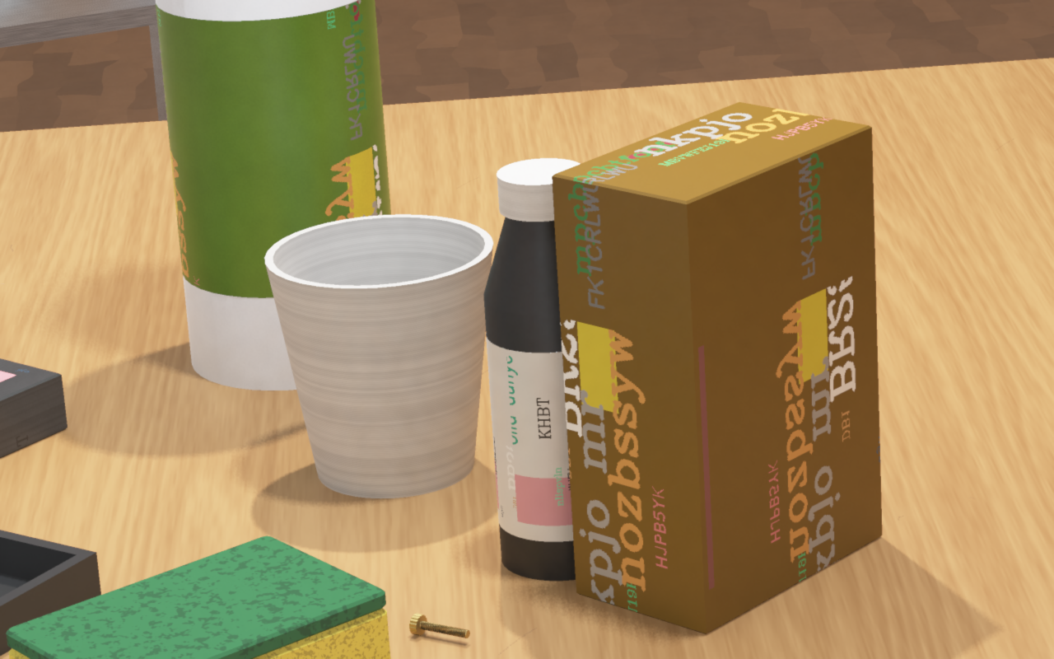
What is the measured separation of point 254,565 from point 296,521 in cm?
11.8

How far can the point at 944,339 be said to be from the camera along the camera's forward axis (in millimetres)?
1366

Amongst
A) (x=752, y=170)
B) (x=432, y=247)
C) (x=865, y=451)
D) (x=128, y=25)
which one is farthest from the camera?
(x=128, y=25)

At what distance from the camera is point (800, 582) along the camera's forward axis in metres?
1.150

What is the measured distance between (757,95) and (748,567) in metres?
0.630

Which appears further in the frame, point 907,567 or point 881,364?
point 881,364

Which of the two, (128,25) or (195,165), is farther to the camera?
(128,25)

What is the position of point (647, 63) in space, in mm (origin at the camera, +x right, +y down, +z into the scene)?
(151, -333, 4164)

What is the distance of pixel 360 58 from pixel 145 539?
22.8 cm

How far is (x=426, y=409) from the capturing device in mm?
1229

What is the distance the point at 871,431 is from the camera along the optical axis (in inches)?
45.84

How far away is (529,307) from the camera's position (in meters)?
1.130

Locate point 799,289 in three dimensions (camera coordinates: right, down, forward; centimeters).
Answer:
(9.1, -1.3, 111.7)

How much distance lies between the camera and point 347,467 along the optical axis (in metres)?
1.241

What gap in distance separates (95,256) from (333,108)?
0.249 m

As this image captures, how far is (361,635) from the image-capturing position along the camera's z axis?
3.545ft

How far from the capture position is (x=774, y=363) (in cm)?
111.4

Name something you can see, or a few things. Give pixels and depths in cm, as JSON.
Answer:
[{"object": "box", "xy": [720, 361], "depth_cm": 109.1}, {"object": "cup", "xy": [385, 348], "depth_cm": 121.3}]
